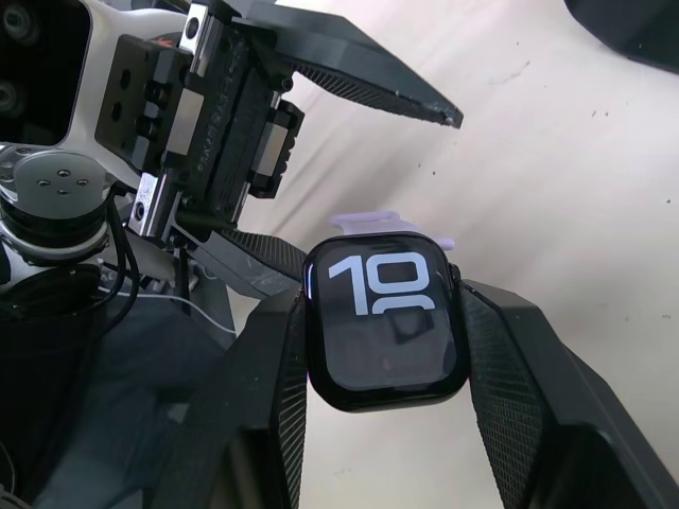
how far behind the surface at (512,451), depth-wise, is the surface at (14,88), in cm?
The surface at (14,88) sits 4.5 cm further back.

Which is the more distant of the surface at (627,87) and the surface at (77,244)?
That would be the surface at (77,244).

how about the surface at (527,118), is it farther than 30 cm from the camera
Answer yes or no.
No

Say the depth of the surface at (661,283). [cm]
I'd say 13.3 cm.

